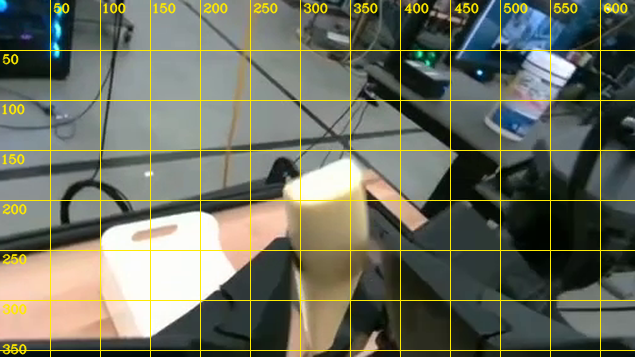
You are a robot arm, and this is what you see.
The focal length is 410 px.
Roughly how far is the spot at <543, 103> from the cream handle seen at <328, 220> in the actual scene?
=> Approximately 109 centimetres
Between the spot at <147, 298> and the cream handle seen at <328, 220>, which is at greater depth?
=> The spot at <147, 298>
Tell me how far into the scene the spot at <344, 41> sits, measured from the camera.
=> Approximately 471 centimetres
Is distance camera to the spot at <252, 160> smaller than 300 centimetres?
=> Yes
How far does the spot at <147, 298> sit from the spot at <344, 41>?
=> Approximately 466 centimetres
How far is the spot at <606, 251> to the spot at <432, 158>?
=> Approximately 323 centimetres
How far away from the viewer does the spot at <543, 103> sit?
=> Approximately 102 centimetres
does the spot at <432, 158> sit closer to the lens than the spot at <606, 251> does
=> No
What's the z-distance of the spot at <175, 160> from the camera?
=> Approximately 209 centimetres
